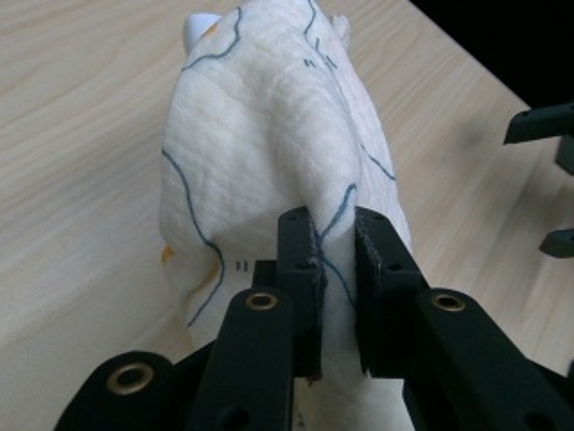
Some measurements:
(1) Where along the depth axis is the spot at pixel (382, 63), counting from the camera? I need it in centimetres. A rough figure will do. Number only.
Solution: 31
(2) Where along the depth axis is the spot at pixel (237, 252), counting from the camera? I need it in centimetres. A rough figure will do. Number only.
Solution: 12
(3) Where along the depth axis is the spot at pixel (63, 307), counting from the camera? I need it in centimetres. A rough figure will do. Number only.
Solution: 17
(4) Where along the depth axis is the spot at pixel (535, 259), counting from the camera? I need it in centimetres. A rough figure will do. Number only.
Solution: 27
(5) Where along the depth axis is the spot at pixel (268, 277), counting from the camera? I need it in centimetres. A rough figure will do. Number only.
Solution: 9
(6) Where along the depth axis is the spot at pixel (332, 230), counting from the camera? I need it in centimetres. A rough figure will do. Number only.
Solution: 9
